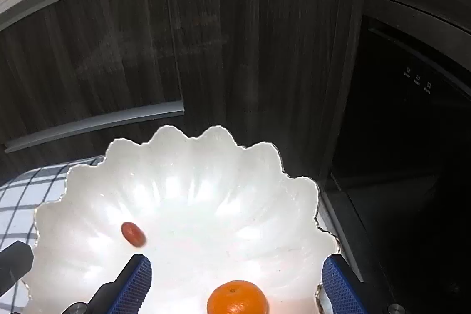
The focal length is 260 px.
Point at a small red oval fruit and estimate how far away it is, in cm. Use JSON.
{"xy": [132, 234], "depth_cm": 24.6}
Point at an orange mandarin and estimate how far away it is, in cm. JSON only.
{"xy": [238, 307], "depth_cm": 17.1}
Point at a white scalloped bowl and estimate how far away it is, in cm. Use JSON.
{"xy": [88, 182], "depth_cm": 26.1}
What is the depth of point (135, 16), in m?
0.403
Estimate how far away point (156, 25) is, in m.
0.428
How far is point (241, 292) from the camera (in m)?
0.180
